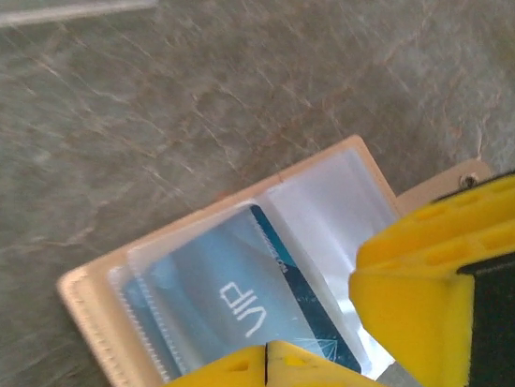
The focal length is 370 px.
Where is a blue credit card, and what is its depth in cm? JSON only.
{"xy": [230, 290], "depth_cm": 14.3}
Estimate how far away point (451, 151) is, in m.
0.251
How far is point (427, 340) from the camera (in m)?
0.087
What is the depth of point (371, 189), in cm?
19.8
